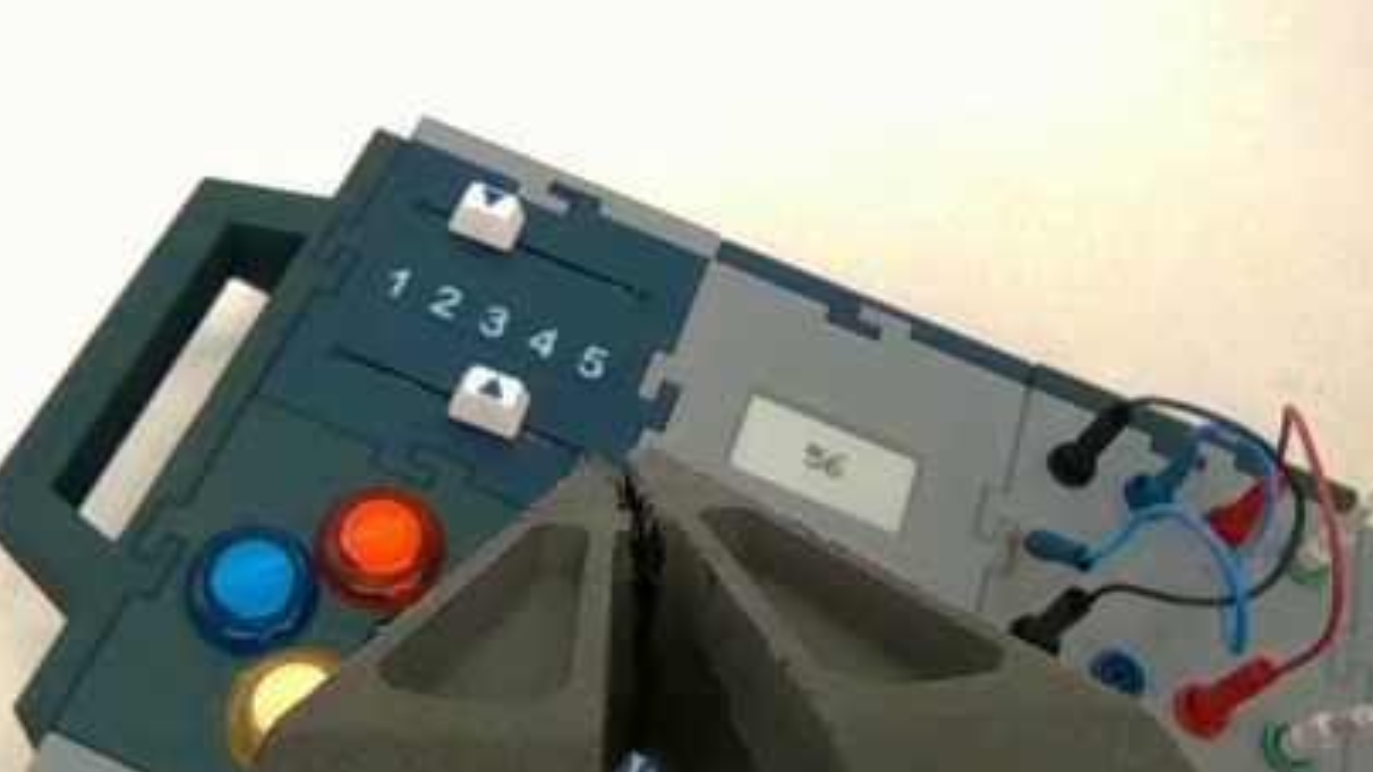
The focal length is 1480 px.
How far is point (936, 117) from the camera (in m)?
0.604
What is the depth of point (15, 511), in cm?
36.7
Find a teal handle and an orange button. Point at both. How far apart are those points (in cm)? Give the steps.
Teal handle: pixel (113, 413), depth ~ 38.9 cm
Orange button: pixel (375, 545), depth ~ 36.5 cm
Gap across the image ~ 7.8 cm
Depth gap = 38.9 - 36.5 = 2.4 cm
Total distance = sqrt(gap across the image**2 + depth gap**2) = sqrt(7.8**2 + 2.4**2) = 8.2 cm
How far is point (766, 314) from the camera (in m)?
0.429
